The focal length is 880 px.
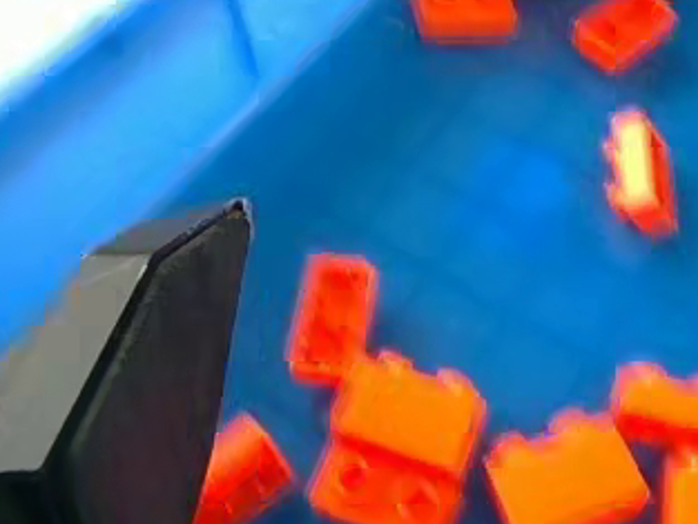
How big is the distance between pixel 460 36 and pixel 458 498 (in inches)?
5.57

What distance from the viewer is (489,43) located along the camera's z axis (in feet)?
0.864

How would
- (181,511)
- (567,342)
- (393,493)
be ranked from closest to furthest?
(181,511) → (393,493) → (567,342)

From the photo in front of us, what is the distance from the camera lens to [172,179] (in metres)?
0.240

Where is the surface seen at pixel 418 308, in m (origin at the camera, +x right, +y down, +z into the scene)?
(0.017, 0.011, 0.216)

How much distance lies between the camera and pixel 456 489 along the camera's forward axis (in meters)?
0.184

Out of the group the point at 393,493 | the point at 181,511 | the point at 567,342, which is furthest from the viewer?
the point at 567,342

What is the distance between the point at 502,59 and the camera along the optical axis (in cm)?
26.0

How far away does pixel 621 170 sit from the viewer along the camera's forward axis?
0.222 metres

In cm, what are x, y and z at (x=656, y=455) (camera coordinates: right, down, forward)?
(6.7, 4.3, 18.9)

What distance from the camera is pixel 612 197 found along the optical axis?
0.747 ft

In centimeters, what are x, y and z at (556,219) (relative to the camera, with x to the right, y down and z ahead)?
(5.4, -1.1, 22.7)

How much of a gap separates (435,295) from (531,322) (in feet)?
0.080

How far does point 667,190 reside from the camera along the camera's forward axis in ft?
0.729

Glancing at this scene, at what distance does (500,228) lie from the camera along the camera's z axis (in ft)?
0.744

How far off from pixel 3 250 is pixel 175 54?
61mm

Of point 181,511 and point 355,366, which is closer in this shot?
point 181,511

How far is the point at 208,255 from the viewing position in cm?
9.0

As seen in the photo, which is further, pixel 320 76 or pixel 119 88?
pixel 320 76

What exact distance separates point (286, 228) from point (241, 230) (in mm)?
131

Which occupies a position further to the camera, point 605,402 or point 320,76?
point 320,76

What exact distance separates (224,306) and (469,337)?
0.123 meters

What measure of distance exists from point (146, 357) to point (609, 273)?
0.164 metres
